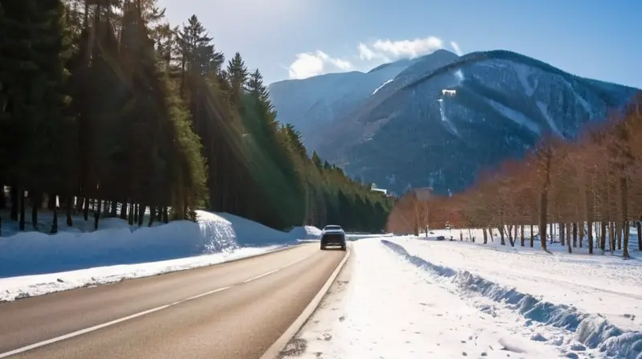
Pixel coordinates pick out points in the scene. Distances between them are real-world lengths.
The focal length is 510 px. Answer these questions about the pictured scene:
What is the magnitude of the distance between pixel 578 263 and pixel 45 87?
32.5m

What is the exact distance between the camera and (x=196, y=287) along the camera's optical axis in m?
14.4

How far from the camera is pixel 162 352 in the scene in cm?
665

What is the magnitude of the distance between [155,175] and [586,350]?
31.8m

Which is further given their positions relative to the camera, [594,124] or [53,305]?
[594,124]

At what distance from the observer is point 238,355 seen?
6662mm

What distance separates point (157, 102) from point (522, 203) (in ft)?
156

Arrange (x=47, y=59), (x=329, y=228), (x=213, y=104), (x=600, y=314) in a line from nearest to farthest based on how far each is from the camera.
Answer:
1. (x=600, y=314)
2. (x=47, y=59)
3. (x=329, y=228)
4. (x=213, y=104)

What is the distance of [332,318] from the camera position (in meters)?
9.62

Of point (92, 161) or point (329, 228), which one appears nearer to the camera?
point (92, 161)

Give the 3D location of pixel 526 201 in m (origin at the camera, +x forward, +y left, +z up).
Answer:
(63.22, -25.56, -2.70)

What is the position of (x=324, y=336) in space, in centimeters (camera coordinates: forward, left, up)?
(784, -5, -243)

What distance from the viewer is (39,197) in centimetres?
2558

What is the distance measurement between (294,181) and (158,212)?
3237 centimetres

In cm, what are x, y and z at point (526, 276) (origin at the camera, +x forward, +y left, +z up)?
(1657, -670, -317)

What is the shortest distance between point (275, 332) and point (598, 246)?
215 feet

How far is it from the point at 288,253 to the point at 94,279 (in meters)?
19.7

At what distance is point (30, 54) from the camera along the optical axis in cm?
2362

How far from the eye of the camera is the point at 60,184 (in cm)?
2597

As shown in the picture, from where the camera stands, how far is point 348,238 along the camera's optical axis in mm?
79132

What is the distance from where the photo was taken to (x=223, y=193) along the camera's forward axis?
60656 mm

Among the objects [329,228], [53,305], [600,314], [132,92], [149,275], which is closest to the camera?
[600,314]
